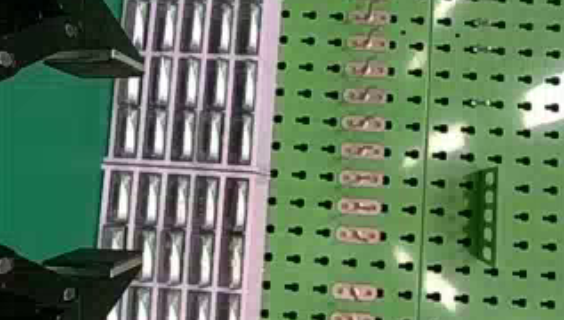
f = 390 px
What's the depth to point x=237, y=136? ~55.6 cm.
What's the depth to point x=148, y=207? ~55.4 cm.
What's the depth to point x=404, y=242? ~66.0 cm.
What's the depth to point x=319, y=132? ~69.4 cm.
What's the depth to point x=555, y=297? ~62.5 cm.
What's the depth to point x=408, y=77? ~68.4 cm.
